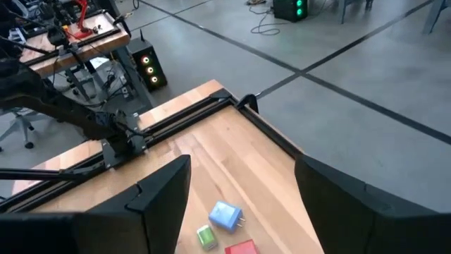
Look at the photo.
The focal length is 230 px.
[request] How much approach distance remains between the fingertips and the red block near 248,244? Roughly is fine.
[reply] 22 centimeters.
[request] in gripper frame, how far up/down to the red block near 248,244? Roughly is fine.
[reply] 29 centimeters down.
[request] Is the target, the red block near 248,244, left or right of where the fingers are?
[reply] Right.
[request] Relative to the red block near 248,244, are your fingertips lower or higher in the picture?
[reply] Higher.
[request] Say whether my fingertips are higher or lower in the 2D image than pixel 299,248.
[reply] Higher.
